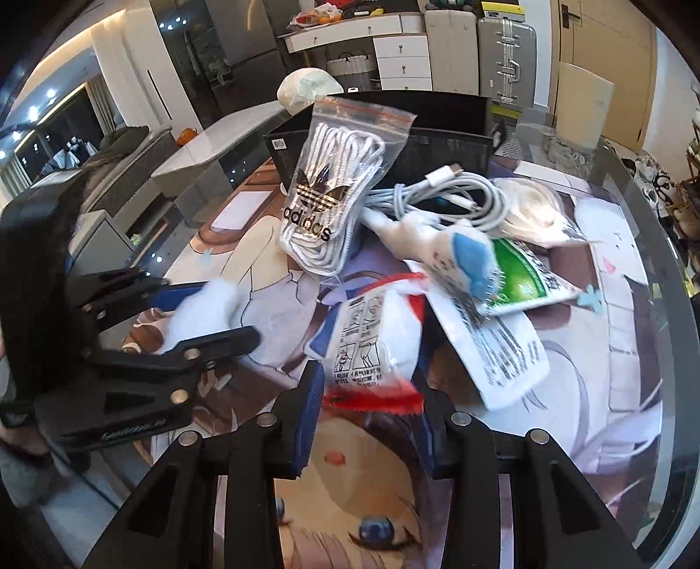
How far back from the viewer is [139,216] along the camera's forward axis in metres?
1.150

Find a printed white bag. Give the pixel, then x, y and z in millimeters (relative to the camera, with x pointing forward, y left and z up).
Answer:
(503,350), at (108, -63, -21)

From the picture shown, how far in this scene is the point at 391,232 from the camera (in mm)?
150

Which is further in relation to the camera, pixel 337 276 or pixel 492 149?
pixel 337 276

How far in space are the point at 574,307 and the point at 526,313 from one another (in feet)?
0.127

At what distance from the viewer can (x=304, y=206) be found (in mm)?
157

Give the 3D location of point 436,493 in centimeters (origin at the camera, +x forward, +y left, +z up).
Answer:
(9.8, -3.4, -8.7)

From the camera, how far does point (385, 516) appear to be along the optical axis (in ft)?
0.313

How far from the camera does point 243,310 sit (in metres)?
0.174

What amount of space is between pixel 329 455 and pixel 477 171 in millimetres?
181

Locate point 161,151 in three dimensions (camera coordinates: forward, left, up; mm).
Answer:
(1126, 1272, 962)

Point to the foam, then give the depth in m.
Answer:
[197,307], 0.143 m

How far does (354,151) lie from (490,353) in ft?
0.421

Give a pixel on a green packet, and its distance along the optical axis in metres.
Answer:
(521,280), 0.121 metres

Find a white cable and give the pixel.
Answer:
(446, 193)

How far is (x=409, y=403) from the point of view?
0.287ft

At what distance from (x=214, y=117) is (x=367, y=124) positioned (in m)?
2.897

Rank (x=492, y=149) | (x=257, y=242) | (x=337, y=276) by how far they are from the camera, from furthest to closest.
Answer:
1. (x=257, y=242)
2. (x=337, y=276)
3. (x=492, y=149)

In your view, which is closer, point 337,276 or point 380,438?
point 380,438

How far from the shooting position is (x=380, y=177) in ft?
0.478

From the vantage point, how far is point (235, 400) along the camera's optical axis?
13.9cm
